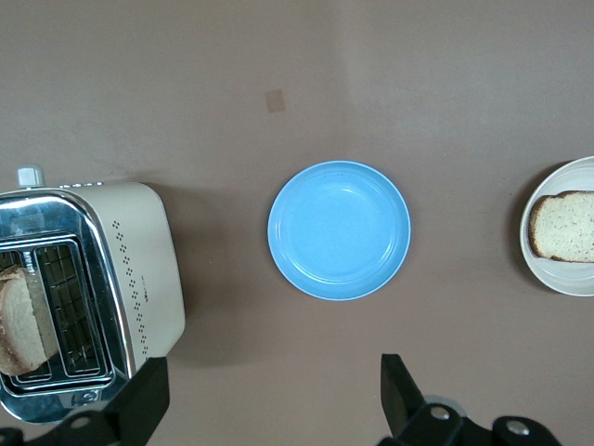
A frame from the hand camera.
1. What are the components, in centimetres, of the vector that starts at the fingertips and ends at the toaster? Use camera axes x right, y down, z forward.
-19.0, -4.8, 18.4
